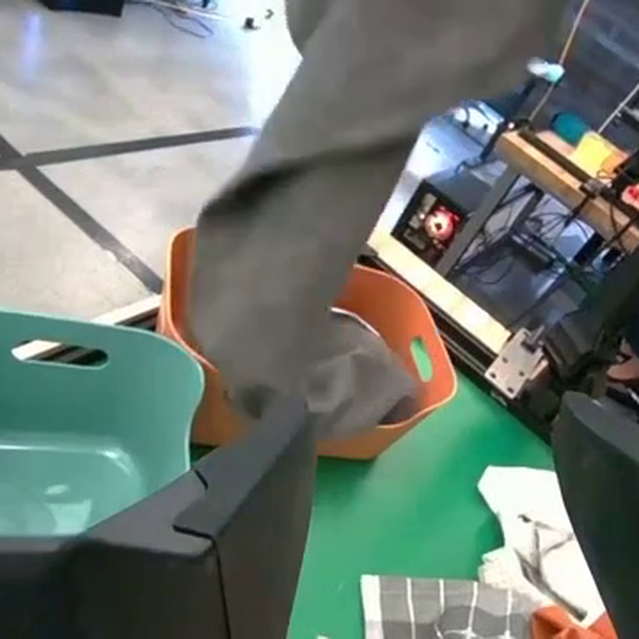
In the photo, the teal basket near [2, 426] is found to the left of the gripper.
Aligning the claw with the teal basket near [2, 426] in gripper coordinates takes 12 inches to the left and 6 inches down.
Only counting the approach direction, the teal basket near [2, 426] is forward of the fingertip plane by 11 inches.
